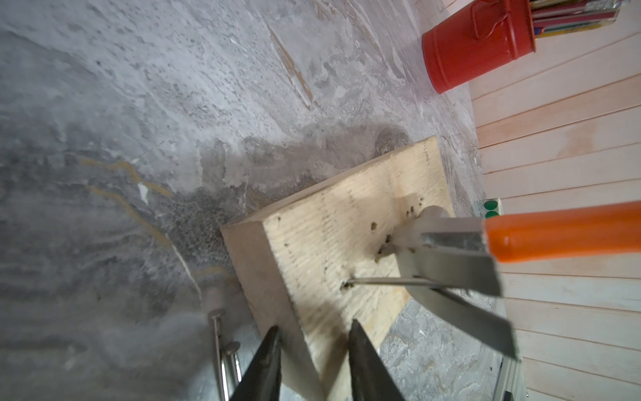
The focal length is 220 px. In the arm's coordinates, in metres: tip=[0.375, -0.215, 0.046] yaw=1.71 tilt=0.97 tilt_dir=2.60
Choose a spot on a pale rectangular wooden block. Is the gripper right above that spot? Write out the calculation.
Pale rectangular wooden block: pixel (312, 240)
Where the gripper would land: (315, 332)
Offset right in the image ≈ -0.010 m
Offset up in the image ≈ 0.035 m
Image right, in the arm's axes = (cos(yaw), sin(yaw)) = (cos(1.71), sin(1.71)) = (-0.139, 0.990)
Image up, in the arm's axes = (-sin(yaw), cos(yaw)) = (-0.990, -0.139)
Move = offset right · image right + offset up · image up = -0.010 · (-0.139, 0.990) + 0.035 · (-0.990, -0.139) = (-0.033, -0.015) m
Target = tip + move = (0.375, -0.215) + (-0.033, -0.015) = (0.342, -0.230) m
Length of the move = √((-0.033)² + (-0.015)²) = 0.036 m
Lined up (within 0.02 m)? 0.036 ≥ 0.02, so no
